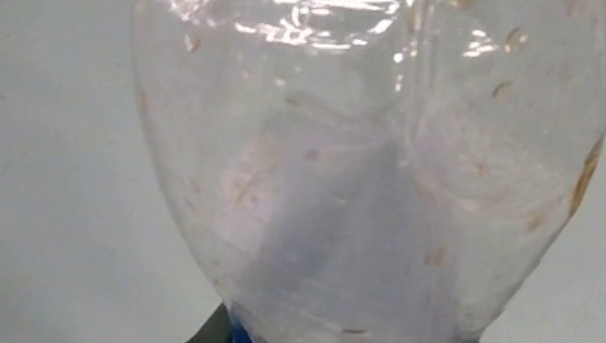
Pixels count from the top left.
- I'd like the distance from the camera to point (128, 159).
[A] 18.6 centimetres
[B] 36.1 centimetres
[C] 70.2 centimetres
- B
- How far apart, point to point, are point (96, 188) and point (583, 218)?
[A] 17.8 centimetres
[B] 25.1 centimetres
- B
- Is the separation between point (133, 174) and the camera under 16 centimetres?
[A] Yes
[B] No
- B
